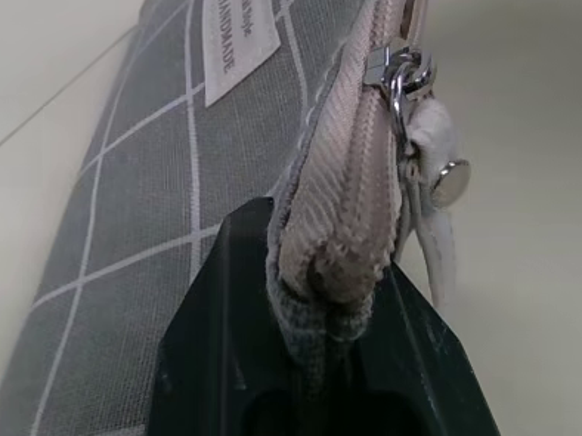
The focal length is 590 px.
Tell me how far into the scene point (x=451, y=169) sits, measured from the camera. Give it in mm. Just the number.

83

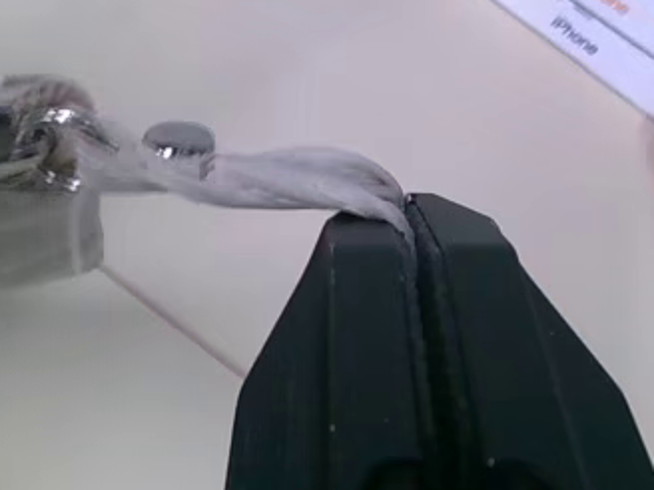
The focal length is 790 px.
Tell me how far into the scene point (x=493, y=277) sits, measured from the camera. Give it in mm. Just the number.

75

